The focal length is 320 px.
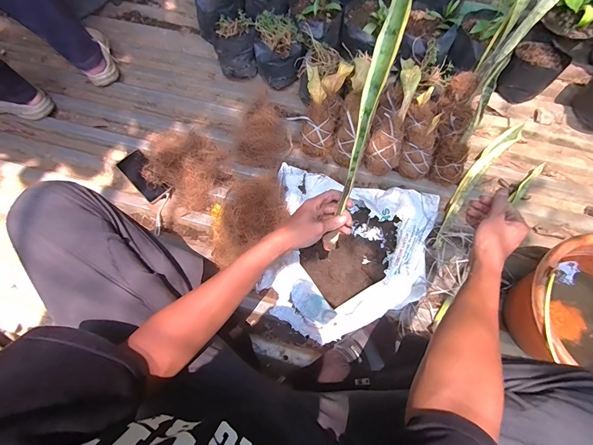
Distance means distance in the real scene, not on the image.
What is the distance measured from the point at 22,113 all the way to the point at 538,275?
1312 millimetres

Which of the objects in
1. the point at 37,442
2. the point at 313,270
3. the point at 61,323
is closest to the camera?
the point at 37,442

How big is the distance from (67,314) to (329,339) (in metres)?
0.46

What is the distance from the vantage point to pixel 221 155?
0.83m

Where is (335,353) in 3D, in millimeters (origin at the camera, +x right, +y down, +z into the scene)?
(77, 255, 627)

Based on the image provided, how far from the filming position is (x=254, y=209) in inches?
28.93

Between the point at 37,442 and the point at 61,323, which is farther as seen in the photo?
the point at 61,323

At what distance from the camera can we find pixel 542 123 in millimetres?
878

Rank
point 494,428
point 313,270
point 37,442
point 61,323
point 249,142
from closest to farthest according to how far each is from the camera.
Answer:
point 37,442
point 494,428
point 61,323
point 313,270
point 249,142

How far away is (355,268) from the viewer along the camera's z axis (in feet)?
2.41

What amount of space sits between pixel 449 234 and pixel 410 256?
120 mm

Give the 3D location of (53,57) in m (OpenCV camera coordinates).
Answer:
(-0.751, -0.510, 0.990)

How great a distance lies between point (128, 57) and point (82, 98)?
0.19 meters

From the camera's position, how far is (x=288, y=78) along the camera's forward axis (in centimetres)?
91.2

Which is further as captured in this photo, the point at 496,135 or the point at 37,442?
the point at 496,135

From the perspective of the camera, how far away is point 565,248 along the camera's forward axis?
1.919 feet

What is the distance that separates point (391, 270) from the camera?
0.71 m

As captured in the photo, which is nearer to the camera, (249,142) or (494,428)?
(494,428)

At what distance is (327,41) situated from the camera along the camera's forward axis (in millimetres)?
864

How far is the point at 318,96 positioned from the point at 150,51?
62.8 cm

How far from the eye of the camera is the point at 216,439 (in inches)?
12.61

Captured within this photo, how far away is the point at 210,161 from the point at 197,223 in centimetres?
16.1

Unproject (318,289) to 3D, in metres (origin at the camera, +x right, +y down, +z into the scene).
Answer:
(0.046, 0.142, 0.675)
